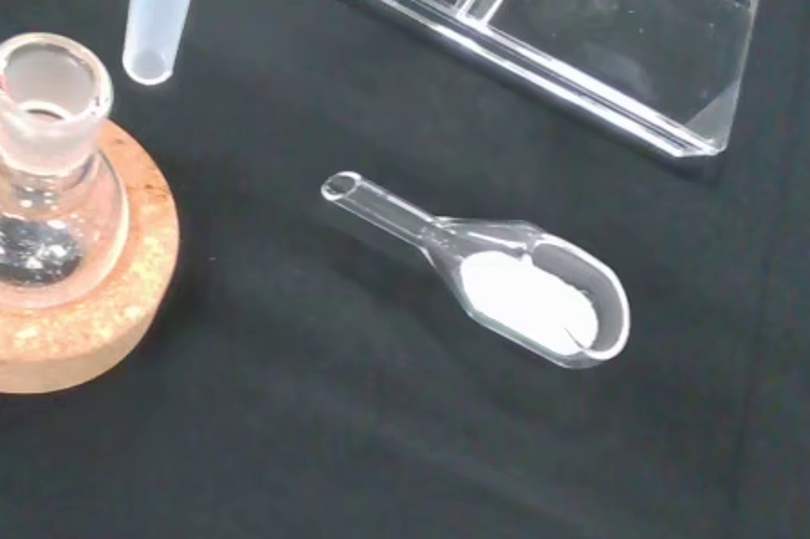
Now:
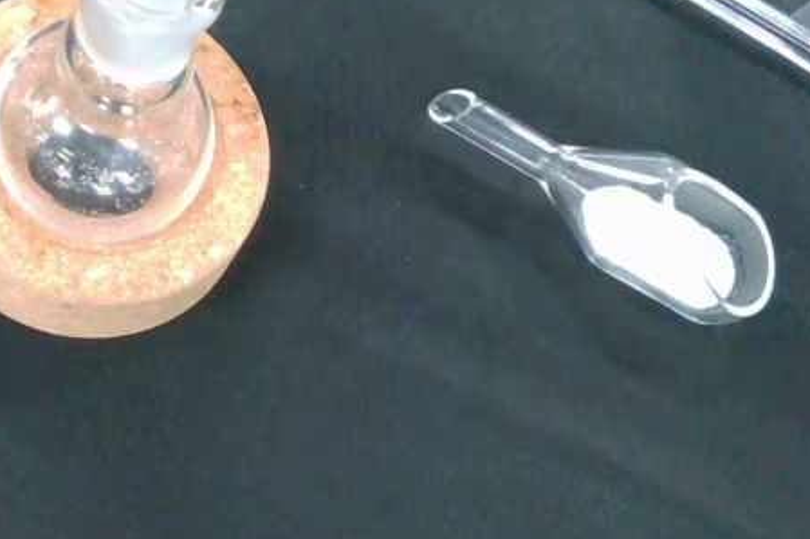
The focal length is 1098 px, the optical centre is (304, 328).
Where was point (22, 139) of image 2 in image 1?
out of view
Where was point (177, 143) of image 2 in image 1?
[98, 221]
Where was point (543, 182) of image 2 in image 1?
[424, 249]
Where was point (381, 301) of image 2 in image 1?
[285, 355]
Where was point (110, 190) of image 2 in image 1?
[40, 263]
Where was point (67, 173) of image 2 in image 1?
[2, 250]
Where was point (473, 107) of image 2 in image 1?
[359, 186]
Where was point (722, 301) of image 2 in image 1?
[583, 348]
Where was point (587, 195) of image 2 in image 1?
[464, 260]
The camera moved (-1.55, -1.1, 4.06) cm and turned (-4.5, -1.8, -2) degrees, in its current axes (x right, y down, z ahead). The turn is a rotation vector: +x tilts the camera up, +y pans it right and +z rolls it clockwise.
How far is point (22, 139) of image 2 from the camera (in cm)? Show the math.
In image 1: out of view, so can't triangulate
Depth by eye: about 23.9 cm
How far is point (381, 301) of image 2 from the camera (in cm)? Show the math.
In image 1: (285, 355)
Lens distortion: small
Corrected for the turn = (285, 355) rotated by (4.5, 1.8, 2) degrees = (320, 269)
Shift in x = 320 - 381 = -61 px
Pixels from centre = 320 - 304 = 16 px
Depth = (focal length * move right - pixels from centre * move ahead) / shift = (1098 * (-1.55) - 16 * 4.06) / (-61) = (-1701.9 - 64.96) / (-61) = -1766.86 / (-61) = 29.0 cm
